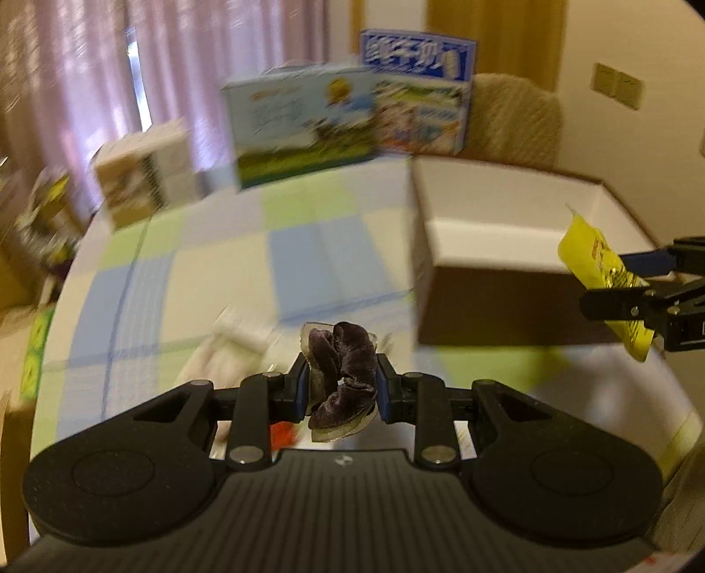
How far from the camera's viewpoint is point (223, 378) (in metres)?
0.250

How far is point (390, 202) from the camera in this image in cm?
54.0

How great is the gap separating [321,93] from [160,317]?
1.450 feet

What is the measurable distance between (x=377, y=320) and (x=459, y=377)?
111 millimetres

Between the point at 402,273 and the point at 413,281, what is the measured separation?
0.045 meters

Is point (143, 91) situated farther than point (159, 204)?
Yes

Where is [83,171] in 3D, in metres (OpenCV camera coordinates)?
(-1.238, -0.518, 1.128)

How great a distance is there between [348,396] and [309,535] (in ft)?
0.302

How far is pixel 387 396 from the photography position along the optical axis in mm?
104

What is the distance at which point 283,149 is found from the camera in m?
0.552

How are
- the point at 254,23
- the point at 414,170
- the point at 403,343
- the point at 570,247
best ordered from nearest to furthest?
the point at 570,247
the point at 403,343
the point at 414,170
the point at 254,23

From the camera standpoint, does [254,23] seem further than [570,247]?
Yes

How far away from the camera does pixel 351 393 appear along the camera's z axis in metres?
0.131

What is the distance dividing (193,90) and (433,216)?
1.265 meters

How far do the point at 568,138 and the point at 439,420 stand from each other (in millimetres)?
1089

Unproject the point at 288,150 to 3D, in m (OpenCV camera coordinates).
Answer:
(-0.101, -0.237, 0.558)

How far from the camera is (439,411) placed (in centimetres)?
7.9

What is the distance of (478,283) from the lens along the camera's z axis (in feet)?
0.858

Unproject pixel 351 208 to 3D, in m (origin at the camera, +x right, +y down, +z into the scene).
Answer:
(0.012, -0.117, 0.525)

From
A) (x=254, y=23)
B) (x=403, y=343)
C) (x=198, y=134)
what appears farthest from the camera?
(x=198, y=134)

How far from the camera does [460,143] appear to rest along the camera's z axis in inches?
24.49

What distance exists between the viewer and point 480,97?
65.7 cm

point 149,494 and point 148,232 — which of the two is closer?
point 149,494
